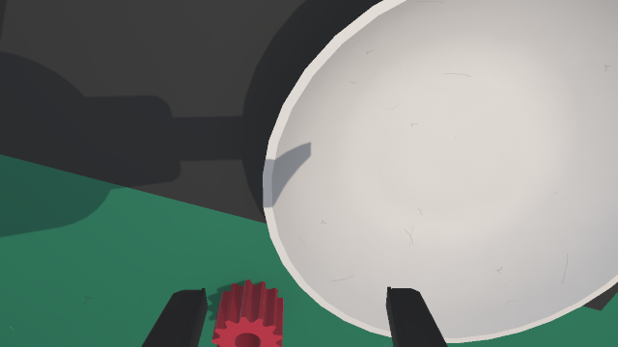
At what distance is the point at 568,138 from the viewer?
0.598ft

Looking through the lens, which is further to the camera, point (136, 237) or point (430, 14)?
point (136, 237)

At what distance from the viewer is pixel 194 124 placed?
184 millimetres

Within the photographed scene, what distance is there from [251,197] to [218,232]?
25mm

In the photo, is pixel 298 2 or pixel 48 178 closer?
pixel 298 2

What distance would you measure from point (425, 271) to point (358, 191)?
0.155 ft

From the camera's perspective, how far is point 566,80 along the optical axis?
6.65 inches

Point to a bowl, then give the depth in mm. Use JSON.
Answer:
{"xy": [453, 164], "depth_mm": 191}

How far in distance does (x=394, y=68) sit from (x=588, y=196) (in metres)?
0.094

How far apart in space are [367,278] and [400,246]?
0.021 metres

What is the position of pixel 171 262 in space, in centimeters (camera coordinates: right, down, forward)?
(-6.4, 4.1, 21.8)

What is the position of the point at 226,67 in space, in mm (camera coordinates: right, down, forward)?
(-30, -39, 173)

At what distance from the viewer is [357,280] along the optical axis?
194 millimetres

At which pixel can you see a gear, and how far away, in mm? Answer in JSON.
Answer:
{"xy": [249, 316], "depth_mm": 208}

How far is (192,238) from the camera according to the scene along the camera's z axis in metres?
0.212

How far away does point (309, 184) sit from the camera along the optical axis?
177 mm

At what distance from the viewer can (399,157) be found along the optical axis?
0.619 ft

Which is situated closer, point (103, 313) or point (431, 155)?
point (431, 155)

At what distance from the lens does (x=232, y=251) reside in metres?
0.216
